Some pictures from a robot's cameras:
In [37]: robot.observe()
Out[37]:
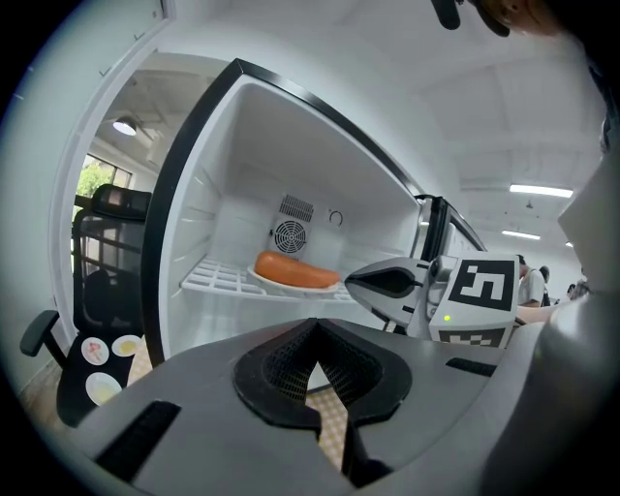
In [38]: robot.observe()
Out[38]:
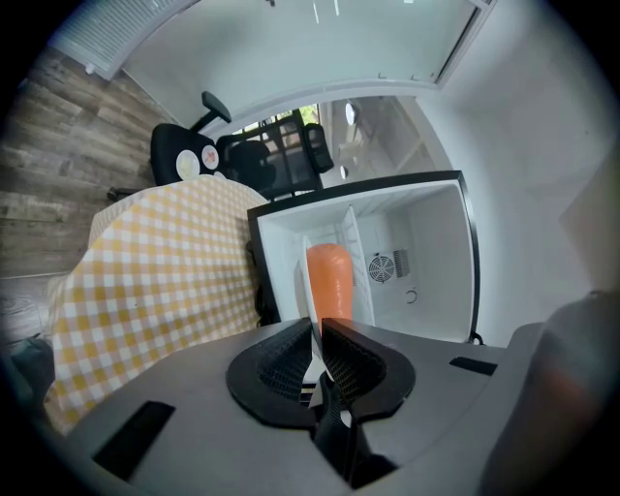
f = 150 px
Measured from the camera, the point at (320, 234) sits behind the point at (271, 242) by 165 millimeters.
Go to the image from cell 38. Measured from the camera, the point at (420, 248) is 396 millimeters away.
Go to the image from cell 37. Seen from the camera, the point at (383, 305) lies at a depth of 157 millimeters.
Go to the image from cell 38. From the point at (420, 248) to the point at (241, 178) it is 966 millimeters.
